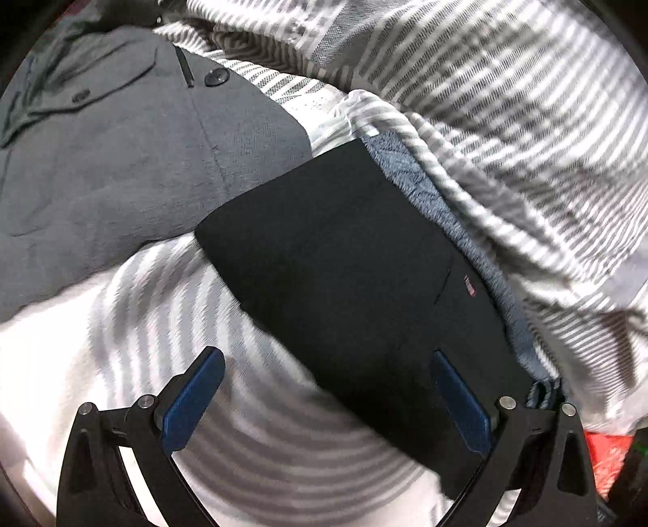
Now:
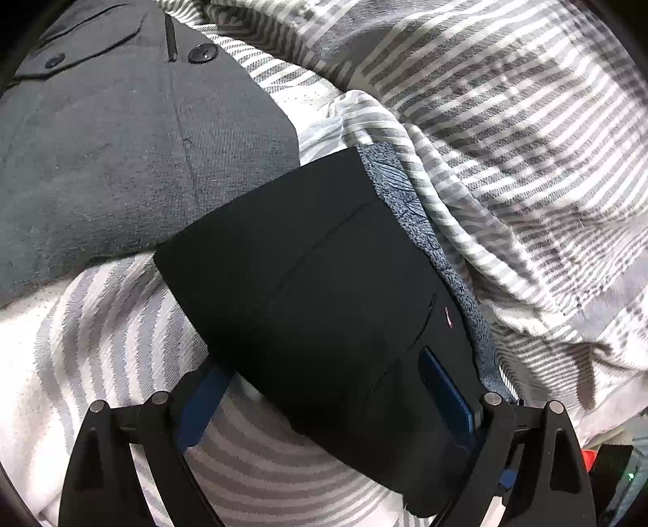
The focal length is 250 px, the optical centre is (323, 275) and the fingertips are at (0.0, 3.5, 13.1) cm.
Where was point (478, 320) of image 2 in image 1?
[503, 290]
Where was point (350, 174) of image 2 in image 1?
[357, 161]
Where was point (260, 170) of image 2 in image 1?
[279, 165]
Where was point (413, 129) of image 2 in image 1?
[414, 116]
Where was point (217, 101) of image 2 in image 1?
[236, 115]
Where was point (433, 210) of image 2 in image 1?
[445, 187]
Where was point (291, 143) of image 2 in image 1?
[304, 141]
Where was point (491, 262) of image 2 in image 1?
[509, 232]
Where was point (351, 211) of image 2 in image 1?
[360, 192]
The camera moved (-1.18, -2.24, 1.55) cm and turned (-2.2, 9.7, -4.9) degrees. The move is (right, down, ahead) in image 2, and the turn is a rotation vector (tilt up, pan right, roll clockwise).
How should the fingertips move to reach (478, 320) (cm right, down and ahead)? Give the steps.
Same point in image 1: (503, 290)
Lens distortion: too large to triangulate
Depth by eye: about 19.6 cm
Right of the camera: about 14.3 cm
Down from the camera: about 4.1 cm
Offset = (right, down, depth) - fingertips = (14.3, 4.1, 19.6) - (0.0, 3.5, 13.1) = (14.3, 0.6, 6.5) cm
Between the fingers? no
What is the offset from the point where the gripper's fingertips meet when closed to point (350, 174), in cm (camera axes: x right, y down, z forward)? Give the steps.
Same point in image 1: (357, 161)
Lens distortion: too large to triangulate
Depth by eye: about 14.6 cm
Right of the camera: about 1.6 cm
Down from the camera: about -6.3 cm
Offset = (right, down, depth) - fingertips = (1.6, -6.3, 14.6) - (0.0, 3.5, 13.1) = (1.6, -9.8, 1.5) cm
Between the fingers? no
